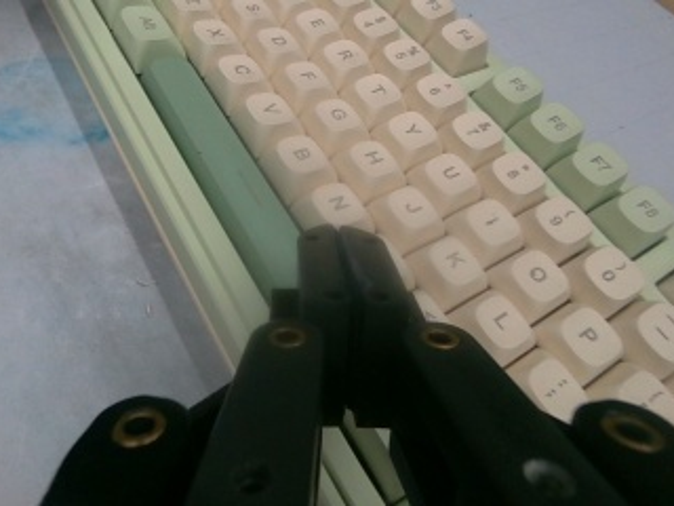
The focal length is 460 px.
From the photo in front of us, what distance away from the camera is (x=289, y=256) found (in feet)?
0.356

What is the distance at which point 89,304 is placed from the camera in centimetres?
12.0

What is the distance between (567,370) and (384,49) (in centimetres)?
11.6

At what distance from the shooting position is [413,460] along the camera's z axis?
70 mm

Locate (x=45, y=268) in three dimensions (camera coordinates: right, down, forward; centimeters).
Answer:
(-8.2, 0.4, 12.1)

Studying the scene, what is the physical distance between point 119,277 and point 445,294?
0.295 feet

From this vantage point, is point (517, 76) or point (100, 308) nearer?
point (100, 308)

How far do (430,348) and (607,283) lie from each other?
82 millimetres

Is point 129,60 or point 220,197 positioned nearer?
point 220,197

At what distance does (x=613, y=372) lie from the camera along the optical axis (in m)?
0.120

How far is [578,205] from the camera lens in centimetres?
15.0

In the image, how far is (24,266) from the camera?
0.120 m

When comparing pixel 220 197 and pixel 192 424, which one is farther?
pixel 220 197

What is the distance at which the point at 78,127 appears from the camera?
0.149 m

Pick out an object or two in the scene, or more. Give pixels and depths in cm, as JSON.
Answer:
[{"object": "space bar", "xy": [220, 167], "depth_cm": 12.2}]

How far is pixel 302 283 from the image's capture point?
8.3cm

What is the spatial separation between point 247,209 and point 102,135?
7.3 centimetres

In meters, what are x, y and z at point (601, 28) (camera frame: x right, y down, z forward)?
(0.163, -0.139, 0.296)
